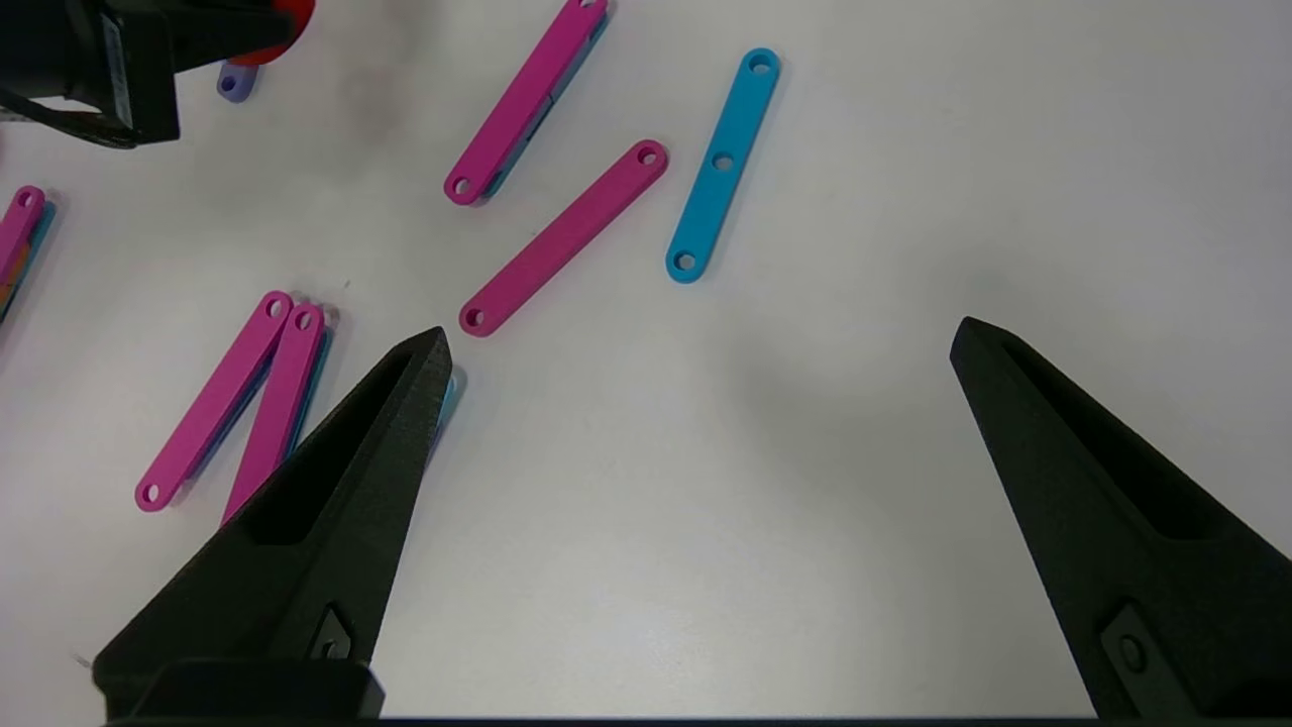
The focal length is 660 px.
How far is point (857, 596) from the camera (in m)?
0.259
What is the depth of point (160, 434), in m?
0.349
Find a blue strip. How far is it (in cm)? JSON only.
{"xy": [702, 220], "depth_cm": 29.7}
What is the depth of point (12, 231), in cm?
38.9
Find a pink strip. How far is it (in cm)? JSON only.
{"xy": [639, 168], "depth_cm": 30.8}
